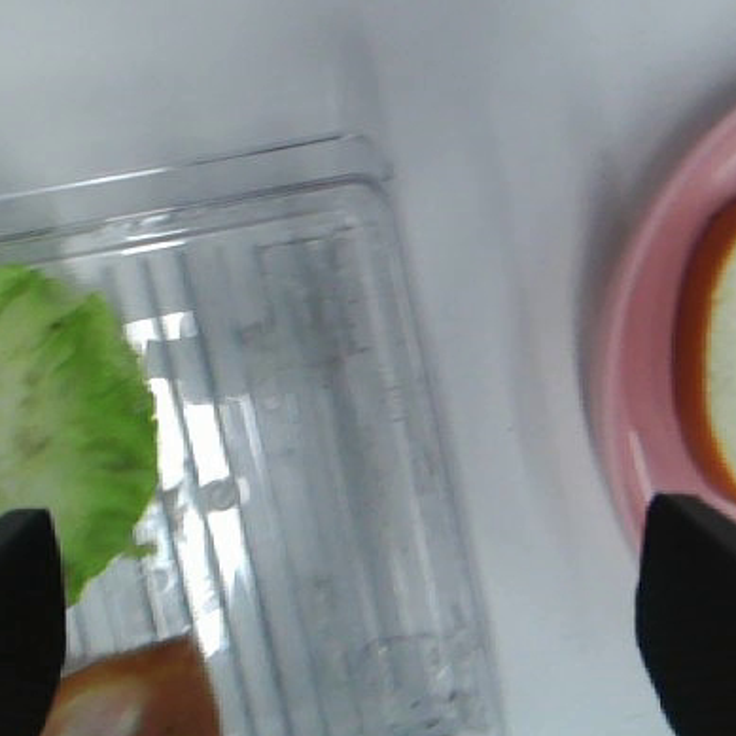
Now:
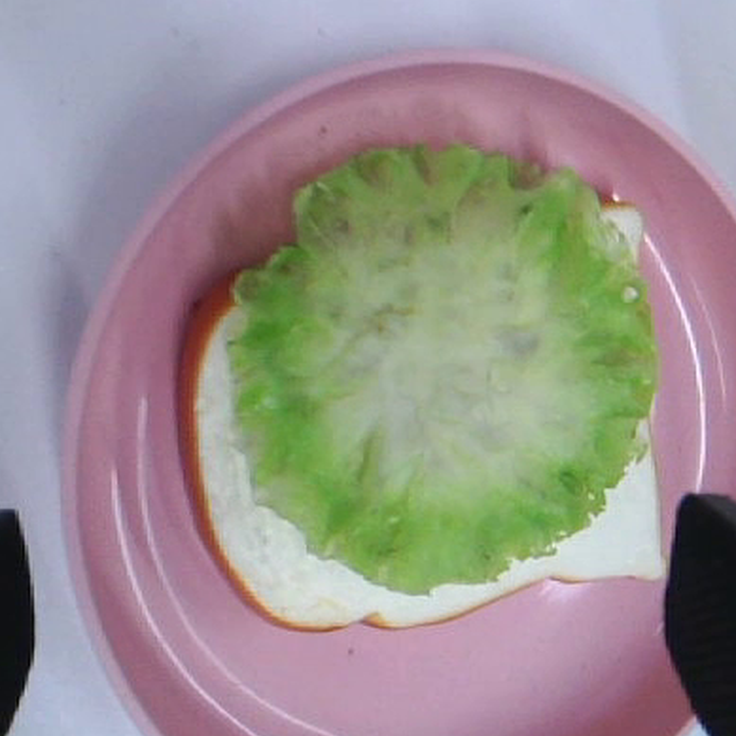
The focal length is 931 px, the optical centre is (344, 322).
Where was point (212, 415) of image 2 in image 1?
[727, 305]
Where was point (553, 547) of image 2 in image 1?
out of view
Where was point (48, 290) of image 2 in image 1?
[594, 185]
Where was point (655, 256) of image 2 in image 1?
out of view
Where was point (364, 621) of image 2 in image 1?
out of view
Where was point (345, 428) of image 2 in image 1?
out of view
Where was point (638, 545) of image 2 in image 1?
out of view
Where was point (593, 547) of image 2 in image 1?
out of view
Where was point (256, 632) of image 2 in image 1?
hidden
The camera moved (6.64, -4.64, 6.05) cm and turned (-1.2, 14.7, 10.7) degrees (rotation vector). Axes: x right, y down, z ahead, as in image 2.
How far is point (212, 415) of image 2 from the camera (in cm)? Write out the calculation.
In image 1: (727, 305)
Lens distortion: small
With the camera's turn undone = (727, 305) rotated by (1.2, -14.7, -10.7) degrees = (460, 242)
Disparity in x = 460 - 212 = 248 px
Pixels from centre = 460 - 344 = 116 px
Depth = (focal length * move right - pixels from centre * move ahead) / disparity = (931 * 6.64 - 116 * 6.05) / 248 = (6181.84 - 701.8) / 248 = 5480.04 / 248 = 22.1 cm
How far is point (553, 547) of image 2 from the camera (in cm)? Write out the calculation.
In image 1: out of view, so can't triangulate
Depth ~ 25.7 cm
